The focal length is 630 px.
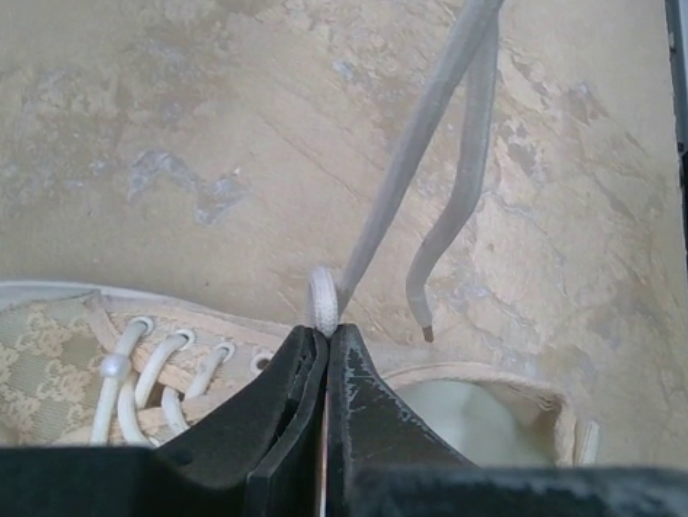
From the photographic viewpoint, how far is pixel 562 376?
0.287m

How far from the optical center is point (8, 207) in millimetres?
289

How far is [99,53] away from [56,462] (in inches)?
13.75

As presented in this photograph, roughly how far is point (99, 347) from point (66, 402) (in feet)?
0.069

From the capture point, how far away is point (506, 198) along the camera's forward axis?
33.1 centimetres

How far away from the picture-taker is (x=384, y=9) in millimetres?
387

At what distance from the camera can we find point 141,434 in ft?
0.646

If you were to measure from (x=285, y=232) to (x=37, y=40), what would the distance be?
0.583 feet

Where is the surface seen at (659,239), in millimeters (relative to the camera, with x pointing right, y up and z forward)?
(171, 10, 332)

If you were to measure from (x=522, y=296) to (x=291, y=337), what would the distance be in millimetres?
197

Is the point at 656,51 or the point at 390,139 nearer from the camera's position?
the point at 390,139

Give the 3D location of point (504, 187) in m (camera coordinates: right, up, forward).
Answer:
(0.086, 0.039, 0.334)

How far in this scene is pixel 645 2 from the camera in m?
0.428

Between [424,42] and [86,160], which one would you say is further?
[424,42]

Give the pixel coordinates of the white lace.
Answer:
[416, 136]

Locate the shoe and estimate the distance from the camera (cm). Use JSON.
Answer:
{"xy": [12, 369], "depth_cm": 21.5}

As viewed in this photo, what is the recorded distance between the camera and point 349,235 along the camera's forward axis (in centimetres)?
30.7

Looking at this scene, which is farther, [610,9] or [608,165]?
[610,9]

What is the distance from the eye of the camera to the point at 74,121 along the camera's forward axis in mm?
316
